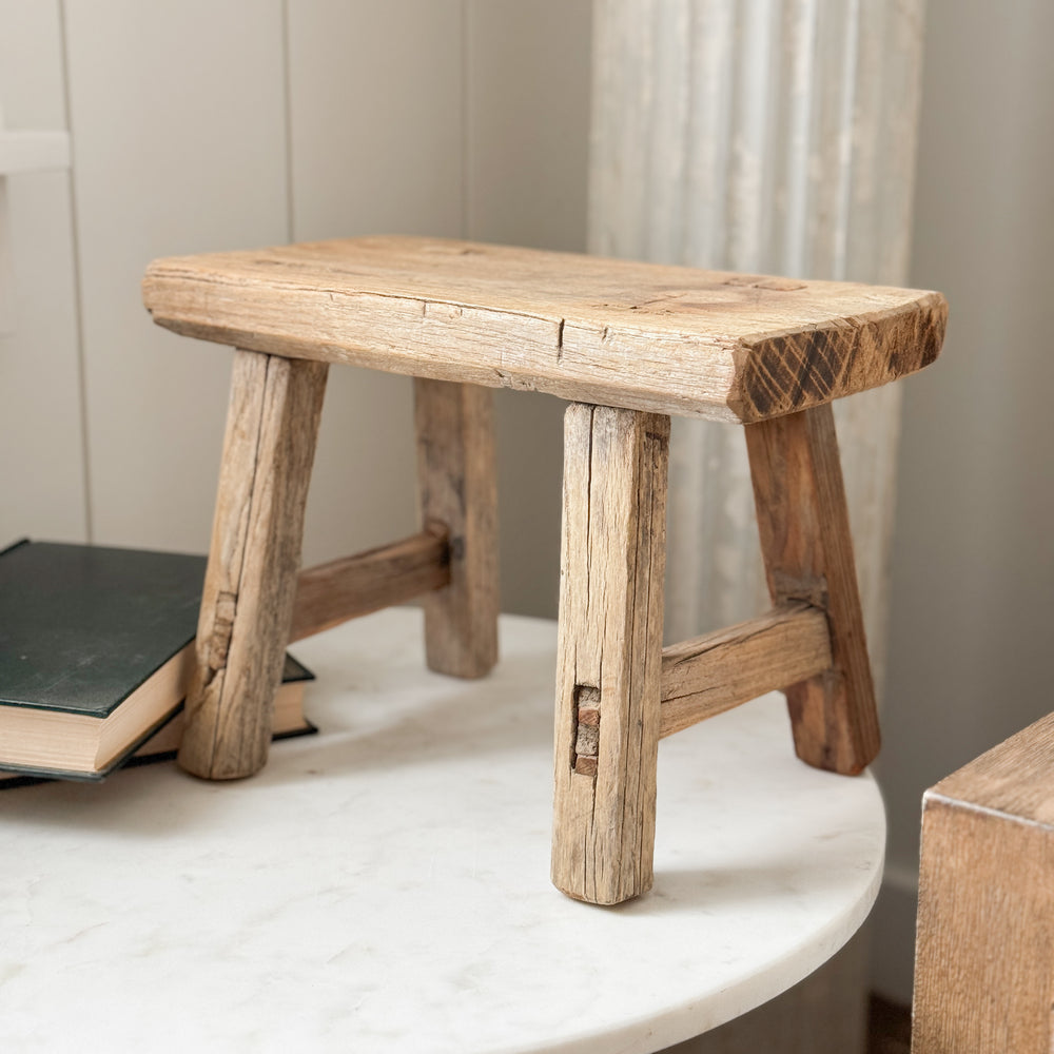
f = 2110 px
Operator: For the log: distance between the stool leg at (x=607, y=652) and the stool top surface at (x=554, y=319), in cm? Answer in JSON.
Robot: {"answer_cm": 11.7}
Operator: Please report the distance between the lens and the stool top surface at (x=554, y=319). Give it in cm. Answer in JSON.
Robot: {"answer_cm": 70.5}
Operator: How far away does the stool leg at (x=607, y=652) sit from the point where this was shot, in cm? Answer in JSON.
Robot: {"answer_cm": 72.9}
